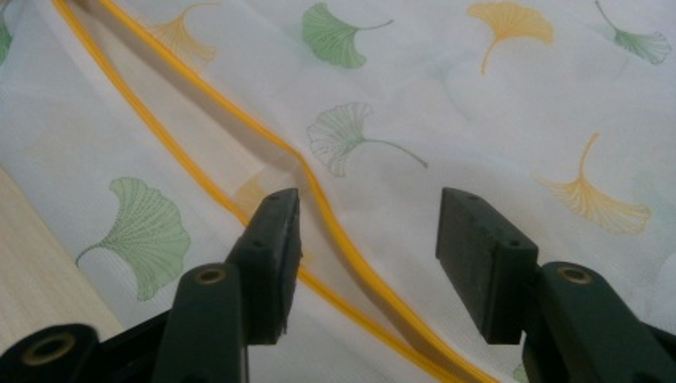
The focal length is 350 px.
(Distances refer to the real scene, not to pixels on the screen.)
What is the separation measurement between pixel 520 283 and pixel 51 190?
204 millimetres

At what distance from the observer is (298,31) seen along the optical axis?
0.221 meters

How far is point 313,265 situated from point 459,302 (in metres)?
0.070

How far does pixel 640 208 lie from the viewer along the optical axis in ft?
0.606

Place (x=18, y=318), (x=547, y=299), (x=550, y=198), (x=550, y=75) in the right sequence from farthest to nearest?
(x=550, y=75) → (x=550, y=198) → (x=18, y=318) → (x=547, y=299)

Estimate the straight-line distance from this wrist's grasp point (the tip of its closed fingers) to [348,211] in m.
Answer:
0.061

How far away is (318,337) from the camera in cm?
15.1

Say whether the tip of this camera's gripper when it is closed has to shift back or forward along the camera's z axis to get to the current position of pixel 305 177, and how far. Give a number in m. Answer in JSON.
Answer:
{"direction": "forward", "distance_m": 0.066}

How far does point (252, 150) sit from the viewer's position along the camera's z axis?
0.184 meters

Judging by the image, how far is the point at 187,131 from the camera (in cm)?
18.8

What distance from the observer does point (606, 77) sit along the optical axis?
0.719 ft

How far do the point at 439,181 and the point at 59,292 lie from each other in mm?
185

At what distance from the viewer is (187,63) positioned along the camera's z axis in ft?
0.672

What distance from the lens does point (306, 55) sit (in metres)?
0.213

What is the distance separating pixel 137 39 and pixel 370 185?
0.168 meters

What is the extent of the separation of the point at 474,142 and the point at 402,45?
0.079 metres

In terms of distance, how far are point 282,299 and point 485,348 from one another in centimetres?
12.2

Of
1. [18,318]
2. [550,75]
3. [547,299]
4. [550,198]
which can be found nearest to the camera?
[547,299]

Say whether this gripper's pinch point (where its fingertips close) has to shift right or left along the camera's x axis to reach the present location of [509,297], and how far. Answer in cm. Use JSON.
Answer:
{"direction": "right", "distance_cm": 2.7}

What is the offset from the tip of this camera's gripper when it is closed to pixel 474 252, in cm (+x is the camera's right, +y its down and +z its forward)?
(2.3, 0.8, -3.2)

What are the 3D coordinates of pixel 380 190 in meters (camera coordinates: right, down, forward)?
(0.022, 0.000, 0.177)

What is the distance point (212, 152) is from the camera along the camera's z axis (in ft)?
0.601

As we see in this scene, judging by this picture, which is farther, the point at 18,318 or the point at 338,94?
the point at 338,94

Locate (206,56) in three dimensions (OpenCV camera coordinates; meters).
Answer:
(-0.079, -0.082, 0.209)

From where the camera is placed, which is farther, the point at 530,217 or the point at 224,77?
the point at 224,77

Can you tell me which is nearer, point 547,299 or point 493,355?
point 547,299

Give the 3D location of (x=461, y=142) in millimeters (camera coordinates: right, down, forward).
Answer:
(69, -27, 192)
